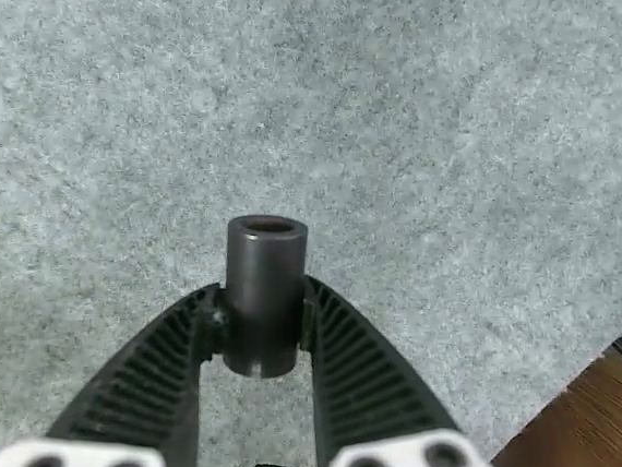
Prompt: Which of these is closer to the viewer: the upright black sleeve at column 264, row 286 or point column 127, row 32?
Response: That's the upright black sleeve at column 264, row 286.

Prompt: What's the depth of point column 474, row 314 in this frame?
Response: 24.0 cm or so.

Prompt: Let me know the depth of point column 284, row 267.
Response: Its depth is about 11.5 cm.

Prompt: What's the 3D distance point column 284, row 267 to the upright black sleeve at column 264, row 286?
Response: Straight line: 0.6 cm.

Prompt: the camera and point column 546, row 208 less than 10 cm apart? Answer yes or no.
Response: no

